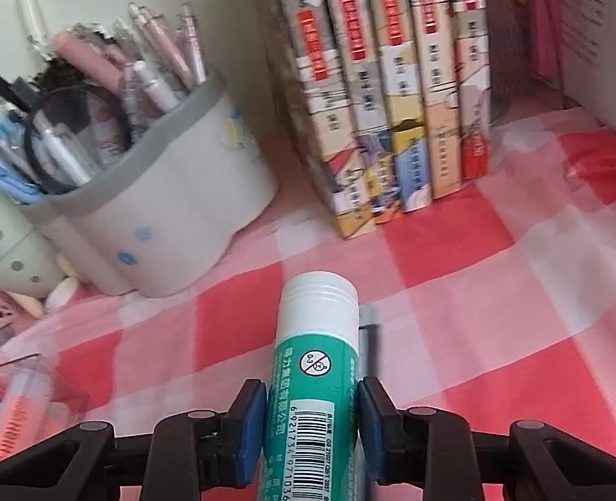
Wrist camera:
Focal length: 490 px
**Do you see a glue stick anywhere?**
yes

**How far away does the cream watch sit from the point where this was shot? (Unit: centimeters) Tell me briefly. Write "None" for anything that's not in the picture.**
None

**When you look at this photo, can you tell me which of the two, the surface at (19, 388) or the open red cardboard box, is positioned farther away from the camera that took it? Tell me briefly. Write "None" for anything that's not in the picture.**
None

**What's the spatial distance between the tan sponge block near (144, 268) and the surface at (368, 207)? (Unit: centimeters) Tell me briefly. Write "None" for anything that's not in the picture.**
None

